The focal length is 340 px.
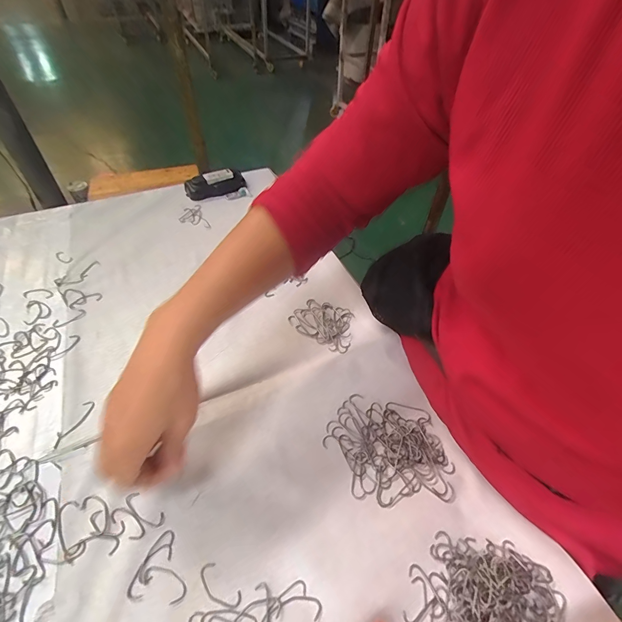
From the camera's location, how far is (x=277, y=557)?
10.89 inches

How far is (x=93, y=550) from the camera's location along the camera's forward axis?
276 millimetres

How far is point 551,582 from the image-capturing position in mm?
269

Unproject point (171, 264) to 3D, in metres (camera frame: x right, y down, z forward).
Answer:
(-0.212, -0.070, 0.521)

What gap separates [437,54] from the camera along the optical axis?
194mm

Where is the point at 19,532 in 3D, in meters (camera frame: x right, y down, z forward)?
(-0.240, 0.183, 0.283)

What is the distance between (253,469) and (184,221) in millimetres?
428

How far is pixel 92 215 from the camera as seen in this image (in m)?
0.579

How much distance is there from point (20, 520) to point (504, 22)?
18.60 inches

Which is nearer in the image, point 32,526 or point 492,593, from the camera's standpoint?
point 492,593

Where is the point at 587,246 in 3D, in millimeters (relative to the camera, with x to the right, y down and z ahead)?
(124, -29, 154)

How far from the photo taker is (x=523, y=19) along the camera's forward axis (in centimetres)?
15.2

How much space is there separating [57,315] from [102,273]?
84 mm

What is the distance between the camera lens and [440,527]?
29.2 cm

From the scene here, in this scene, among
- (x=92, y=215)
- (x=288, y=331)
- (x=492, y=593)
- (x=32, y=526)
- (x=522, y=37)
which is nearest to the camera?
(x=522, y=37)

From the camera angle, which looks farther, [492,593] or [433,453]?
[433,453]

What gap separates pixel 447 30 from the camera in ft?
0.605

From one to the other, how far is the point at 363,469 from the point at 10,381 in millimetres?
385

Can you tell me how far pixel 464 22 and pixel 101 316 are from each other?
46.5 centimetres

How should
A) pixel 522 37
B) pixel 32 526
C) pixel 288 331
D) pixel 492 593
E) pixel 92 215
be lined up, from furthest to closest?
pixel 92 215, pixel 288 331, pixel 32 526, pixel 492 593, pixel 522 37

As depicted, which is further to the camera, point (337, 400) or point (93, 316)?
point (93, 316)

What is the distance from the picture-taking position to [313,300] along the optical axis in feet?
1.526

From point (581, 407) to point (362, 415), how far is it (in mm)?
204
